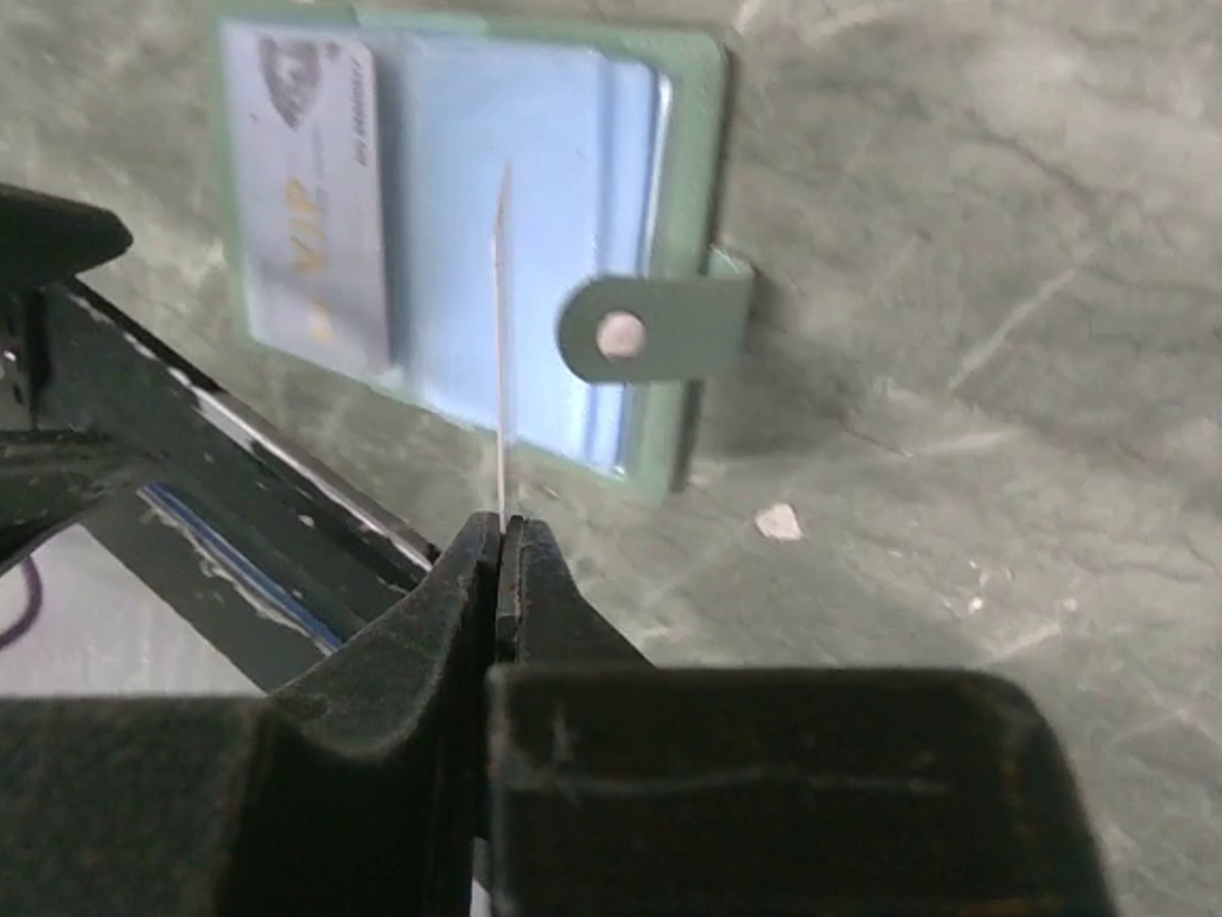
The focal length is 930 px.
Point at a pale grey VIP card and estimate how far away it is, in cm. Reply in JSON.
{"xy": [300, 71], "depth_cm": 23.6}
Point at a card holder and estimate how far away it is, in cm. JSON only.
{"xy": [381, 103], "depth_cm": 22.3}
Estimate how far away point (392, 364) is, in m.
0.255
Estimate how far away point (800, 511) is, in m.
0.205
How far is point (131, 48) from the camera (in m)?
0.293
